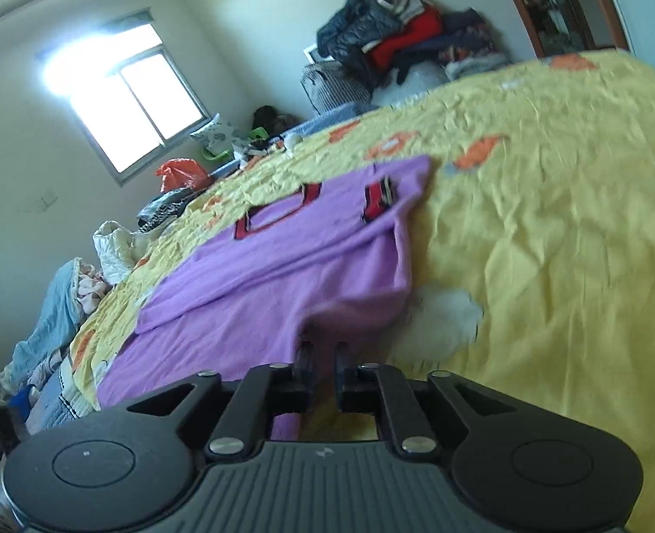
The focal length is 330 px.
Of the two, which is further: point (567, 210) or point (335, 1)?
point (335, 1)

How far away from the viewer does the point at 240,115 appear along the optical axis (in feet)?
9.634

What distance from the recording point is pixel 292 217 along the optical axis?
1.405 ft

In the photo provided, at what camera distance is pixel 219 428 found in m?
0.060

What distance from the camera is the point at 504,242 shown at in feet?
0.649

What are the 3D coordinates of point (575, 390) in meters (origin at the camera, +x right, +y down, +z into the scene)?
(0.107, 0.053, 0.104)

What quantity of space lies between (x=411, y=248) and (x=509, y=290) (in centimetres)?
9.5

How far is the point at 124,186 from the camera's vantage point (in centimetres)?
213.2

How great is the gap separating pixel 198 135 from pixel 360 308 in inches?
110.84

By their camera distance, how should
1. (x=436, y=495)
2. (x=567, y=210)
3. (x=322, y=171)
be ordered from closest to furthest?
1. (x=436, y=495)
2. (x=567, y=210)
3. (x=322, y=171)

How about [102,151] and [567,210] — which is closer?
[567,210]

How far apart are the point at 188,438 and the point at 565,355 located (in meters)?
0.152

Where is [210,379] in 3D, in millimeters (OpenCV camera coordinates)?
(-32, 31, 83)

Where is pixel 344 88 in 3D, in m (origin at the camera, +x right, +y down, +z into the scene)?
(0.108, -1.148, 1.897)

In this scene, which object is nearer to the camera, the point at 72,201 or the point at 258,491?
the point at 258,491

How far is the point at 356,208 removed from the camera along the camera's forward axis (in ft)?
1.146

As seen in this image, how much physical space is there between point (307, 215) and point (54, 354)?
3.597ft

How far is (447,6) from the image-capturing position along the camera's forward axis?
63.36 inches

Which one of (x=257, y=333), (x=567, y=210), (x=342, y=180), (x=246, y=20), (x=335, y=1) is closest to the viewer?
(x=567, y=210)

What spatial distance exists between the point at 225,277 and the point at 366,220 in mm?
188

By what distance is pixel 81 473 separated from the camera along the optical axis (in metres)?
0.037

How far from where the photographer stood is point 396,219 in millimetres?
274

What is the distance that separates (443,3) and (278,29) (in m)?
1.472
